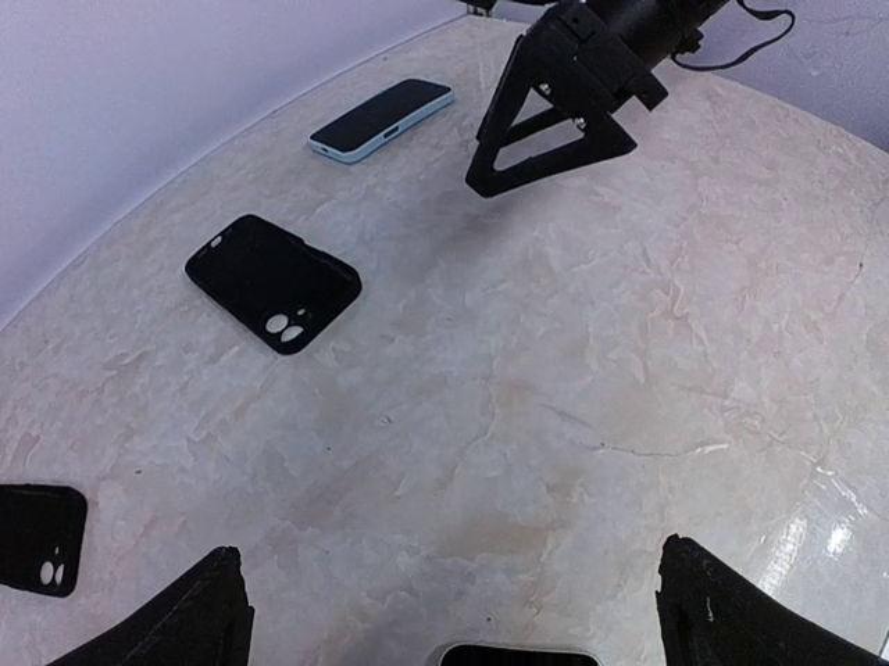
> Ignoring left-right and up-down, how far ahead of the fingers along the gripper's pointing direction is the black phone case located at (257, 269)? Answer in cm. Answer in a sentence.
For the fingertips to be even with the black phone case located at (257, 269), the arm must advance 27.1 cm.
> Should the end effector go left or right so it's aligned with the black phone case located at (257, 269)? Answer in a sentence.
For alignment with the black phone case located at (257, 269), the direction of travel is left.
